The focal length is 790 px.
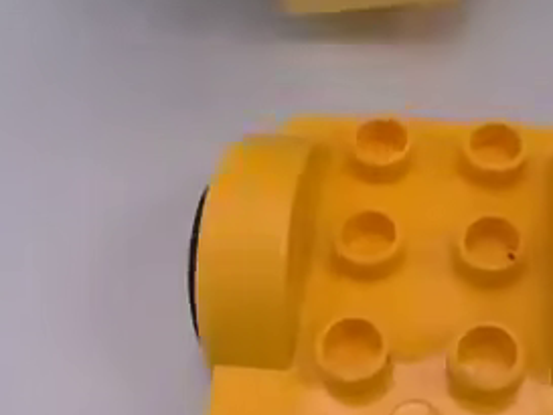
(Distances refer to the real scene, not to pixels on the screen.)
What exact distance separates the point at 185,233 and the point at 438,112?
0.050 metres

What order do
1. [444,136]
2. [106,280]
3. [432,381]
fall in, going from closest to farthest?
[432,381] < [444,136] < [106,280]

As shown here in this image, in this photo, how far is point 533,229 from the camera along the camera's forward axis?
9.9cm

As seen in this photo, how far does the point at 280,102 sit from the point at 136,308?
0.047m

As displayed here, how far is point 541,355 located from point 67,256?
0.083 m

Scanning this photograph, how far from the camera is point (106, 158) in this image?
151mm

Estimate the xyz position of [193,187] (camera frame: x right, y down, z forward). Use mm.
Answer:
(-14, -3, 144)

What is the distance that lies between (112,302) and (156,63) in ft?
0.174

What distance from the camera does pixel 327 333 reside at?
9.5 centimetres

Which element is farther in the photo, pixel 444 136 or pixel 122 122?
pixel 122 122

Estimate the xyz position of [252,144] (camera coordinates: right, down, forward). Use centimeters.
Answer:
(-0.3, -0.8, 10.7)

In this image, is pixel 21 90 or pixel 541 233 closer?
pixel 541 233

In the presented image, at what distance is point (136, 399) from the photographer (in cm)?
12.2

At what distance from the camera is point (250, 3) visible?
0.170m

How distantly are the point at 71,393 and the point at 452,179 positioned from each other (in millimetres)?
66

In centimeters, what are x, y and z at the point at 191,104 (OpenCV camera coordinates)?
(-1.5, -1.9, 15.6)

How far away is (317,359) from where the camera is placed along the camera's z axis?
93mm

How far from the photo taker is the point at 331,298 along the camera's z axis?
0.100 meters

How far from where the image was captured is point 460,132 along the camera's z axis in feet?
0.368

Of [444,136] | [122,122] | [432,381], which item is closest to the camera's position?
[432,381]

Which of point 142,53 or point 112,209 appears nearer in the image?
point 112,209

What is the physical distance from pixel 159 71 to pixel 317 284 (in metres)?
0.075

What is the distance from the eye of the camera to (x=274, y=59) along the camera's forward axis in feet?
0.521
